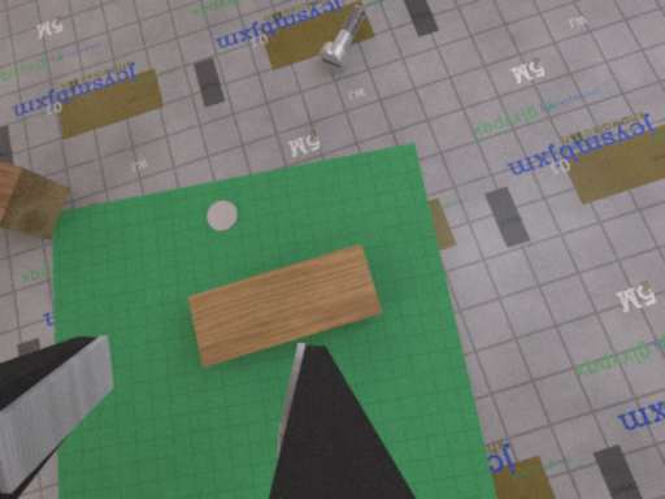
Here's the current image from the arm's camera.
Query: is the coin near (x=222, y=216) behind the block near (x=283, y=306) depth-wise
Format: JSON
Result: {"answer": true}
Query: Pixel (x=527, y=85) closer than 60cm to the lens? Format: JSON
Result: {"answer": true}
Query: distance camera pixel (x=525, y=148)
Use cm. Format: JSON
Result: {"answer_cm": 27.4}
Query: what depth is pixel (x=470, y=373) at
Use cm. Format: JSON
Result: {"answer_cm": 24.8}
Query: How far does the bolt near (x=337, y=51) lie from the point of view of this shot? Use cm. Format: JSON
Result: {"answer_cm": 27.5}
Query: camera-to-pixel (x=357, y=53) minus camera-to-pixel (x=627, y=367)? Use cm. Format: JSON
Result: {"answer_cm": 5.7}
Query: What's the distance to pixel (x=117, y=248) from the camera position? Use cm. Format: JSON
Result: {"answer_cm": 28.2}
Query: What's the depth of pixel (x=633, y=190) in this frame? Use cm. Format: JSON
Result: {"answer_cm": 26.3}
